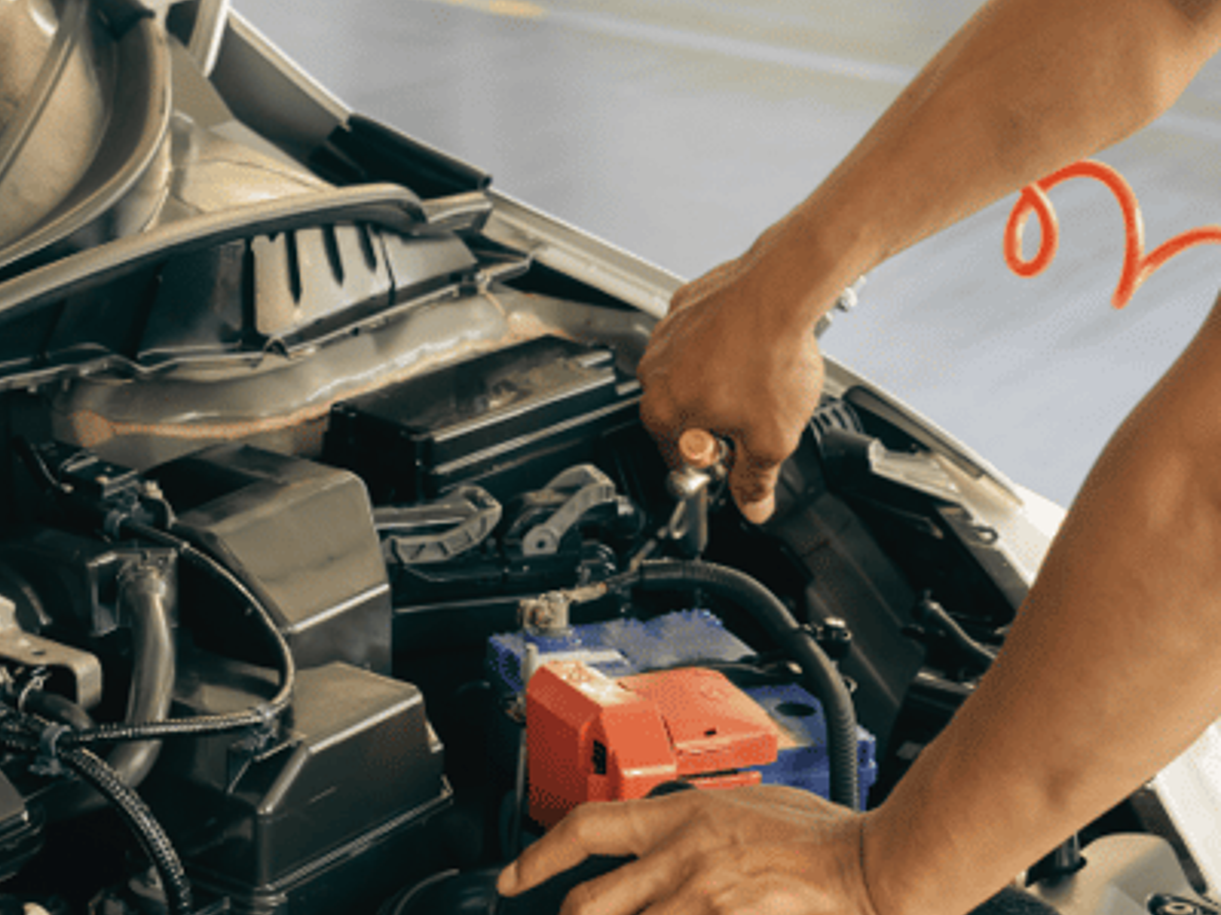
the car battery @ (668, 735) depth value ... 1.46 m
